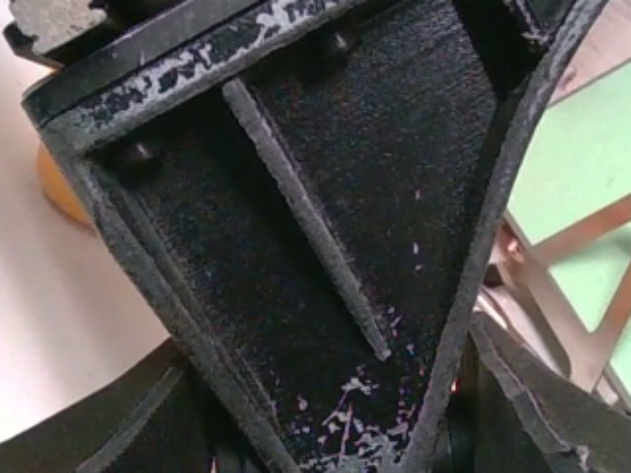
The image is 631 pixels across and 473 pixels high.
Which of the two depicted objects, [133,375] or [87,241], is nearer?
[133,375]

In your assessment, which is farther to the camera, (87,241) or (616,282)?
(616,282)

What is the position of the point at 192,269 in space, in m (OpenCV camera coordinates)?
(-0.016, 0.004, 0.102)

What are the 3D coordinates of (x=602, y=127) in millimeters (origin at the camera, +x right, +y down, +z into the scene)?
(240, -91, 638)

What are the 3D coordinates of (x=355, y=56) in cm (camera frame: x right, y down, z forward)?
(0.5, -2.3, 9.8)

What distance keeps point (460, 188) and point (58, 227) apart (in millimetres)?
353

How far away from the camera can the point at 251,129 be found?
96 mm

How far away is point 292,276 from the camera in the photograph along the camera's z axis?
10.3 centimetres

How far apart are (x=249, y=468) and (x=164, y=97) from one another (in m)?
0.06

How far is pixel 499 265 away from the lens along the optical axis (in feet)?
2.08

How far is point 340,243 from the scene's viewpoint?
10.2 centimetres

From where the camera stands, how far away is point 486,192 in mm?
100

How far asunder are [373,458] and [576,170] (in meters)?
0.56

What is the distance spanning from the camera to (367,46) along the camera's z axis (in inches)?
3.84

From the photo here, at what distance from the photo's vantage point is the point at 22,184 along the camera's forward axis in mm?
429

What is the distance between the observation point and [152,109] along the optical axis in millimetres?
92

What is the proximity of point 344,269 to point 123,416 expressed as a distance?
3.3cm

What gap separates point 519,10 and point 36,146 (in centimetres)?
41.1

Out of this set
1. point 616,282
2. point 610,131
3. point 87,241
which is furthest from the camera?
point 610,131

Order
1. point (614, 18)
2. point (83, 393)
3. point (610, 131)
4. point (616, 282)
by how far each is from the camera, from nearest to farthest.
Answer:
point (83, 393) < point (616, 282) < point (610, 131) < point (614, 18)

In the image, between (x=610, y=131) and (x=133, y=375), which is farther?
(x=610, y=131)

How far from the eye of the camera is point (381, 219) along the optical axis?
0.10m

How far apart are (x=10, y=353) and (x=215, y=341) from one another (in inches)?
10.60
